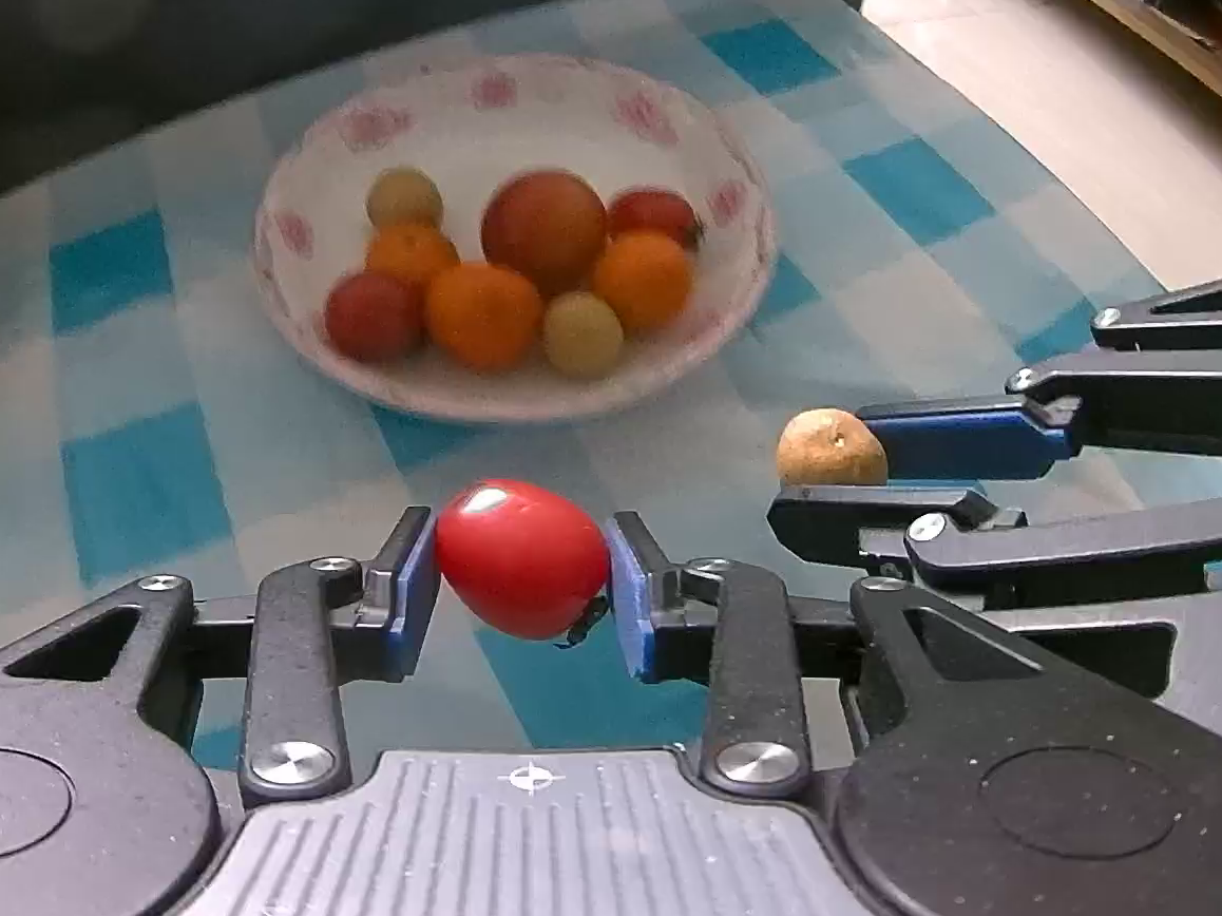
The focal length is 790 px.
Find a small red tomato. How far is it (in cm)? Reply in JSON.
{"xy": [522, 556], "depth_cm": 13.8}
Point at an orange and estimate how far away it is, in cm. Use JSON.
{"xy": [481, 308], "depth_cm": 23.7}
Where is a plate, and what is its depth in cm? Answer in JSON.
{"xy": [488, 122], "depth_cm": 32.7}
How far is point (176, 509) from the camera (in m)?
0.233
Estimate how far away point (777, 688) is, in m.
0.072
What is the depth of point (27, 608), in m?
0.207
